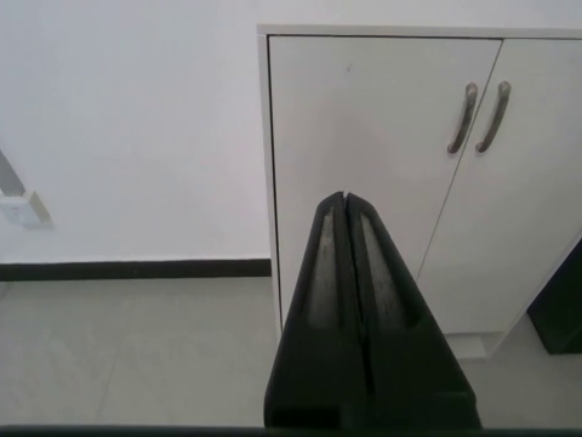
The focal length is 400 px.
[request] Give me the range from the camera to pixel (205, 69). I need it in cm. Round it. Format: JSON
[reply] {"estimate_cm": 64}
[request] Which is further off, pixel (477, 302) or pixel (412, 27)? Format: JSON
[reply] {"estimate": "pixel (477, 302)"}
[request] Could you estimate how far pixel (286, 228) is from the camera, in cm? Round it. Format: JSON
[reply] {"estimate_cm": 52}
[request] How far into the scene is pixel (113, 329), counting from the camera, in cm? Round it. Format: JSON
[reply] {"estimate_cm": 92}
